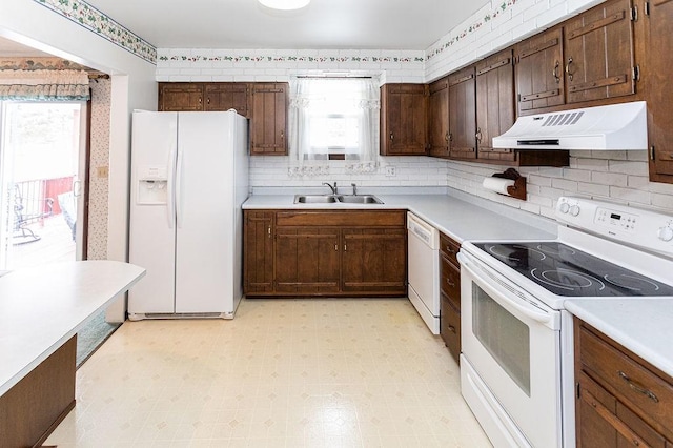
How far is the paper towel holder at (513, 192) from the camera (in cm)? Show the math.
Edge pixels: (498, 172), (524, 200)
True size ≈ 27.9 cm
Apparent size = √((524 − 498)² + (200 − 172)²) = 38 px
Focal length ≈ 390 px
Depth = focal length × true size ÷ apparent size = 390 × 27.9 ÷ 38 = 286.3 cm
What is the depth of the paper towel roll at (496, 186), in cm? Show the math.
Edge pixels: (482, 182), (514, 186)
True size ≈ 24.7 cm
Apparent size = √((514 − 482)² + (186 − 182)²) = 32 px
Depth = focal length × true size ÷ apparent size = 390 × 24.7 ÷ 32 = 301.0 cm
